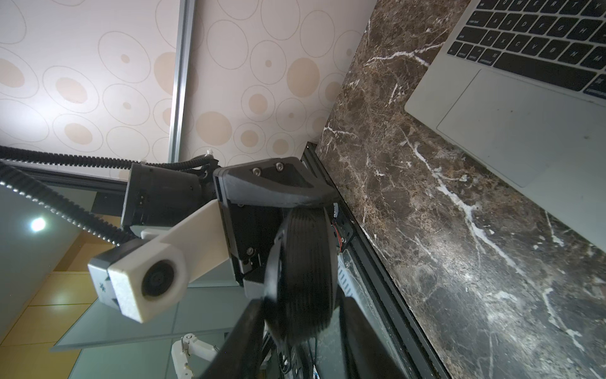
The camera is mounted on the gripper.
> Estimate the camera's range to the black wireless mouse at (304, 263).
approx. 4.1 in
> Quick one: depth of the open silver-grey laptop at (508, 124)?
approx. 9.7 in
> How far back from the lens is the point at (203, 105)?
approx. 24.3 in
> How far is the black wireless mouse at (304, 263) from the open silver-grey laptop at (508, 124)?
approx. 11.7 in
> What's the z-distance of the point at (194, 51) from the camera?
approx. 21.4 in
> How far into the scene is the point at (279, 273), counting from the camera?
approx. 4.1 in
